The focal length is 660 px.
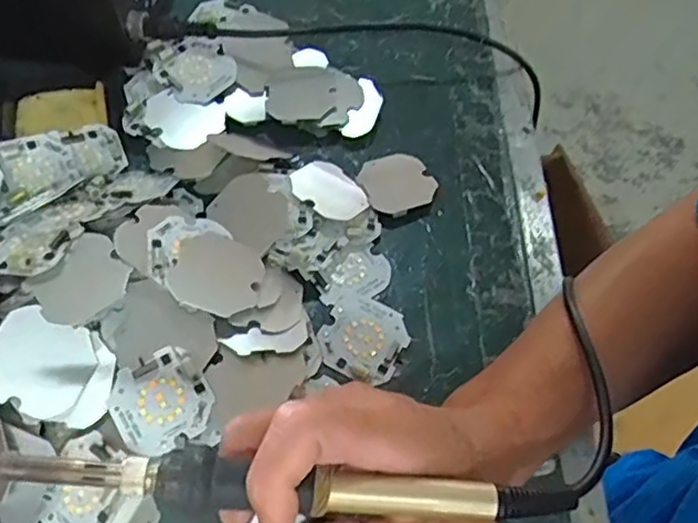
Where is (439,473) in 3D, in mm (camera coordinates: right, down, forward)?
(32, 75, 233)

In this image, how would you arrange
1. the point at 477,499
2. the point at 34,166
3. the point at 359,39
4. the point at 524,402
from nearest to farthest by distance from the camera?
1. the point at 477,499
2. the point at 524,402
3. the point at 34,166
4. the point at 359,39

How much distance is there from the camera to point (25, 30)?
431mm

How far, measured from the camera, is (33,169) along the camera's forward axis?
382mm

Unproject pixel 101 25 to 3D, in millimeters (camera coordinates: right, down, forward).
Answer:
(-159, -151, 425)

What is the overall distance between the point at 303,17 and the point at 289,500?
0.39 m

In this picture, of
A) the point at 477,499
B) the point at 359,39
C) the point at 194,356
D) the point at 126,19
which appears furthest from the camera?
the point at 359,39

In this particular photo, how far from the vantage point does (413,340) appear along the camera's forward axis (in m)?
0.37

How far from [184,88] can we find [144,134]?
0.04 metres

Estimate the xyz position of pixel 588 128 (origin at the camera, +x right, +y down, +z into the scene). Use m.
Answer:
(0.489, -0.272, 1.345)

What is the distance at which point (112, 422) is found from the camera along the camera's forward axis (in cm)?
32.5

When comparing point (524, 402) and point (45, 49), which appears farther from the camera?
point (45, 49)

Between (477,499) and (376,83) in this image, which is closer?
(477,499)

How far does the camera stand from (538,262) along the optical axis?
1.306ft

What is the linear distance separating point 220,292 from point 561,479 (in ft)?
0.66

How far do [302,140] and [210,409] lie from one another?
0.19 meters

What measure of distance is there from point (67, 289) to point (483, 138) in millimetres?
278

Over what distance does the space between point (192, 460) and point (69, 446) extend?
13.8 centimetres

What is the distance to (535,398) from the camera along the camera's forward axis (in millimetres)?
290

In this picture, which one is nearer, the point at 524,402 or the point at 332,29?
the point at 524,402

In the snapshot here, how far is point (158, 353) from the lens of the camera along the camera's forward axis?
33.9 centimetres

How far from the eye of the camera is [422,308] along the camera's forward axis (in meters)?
0.38

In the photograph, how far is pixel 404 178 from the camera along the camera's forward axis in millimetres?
424
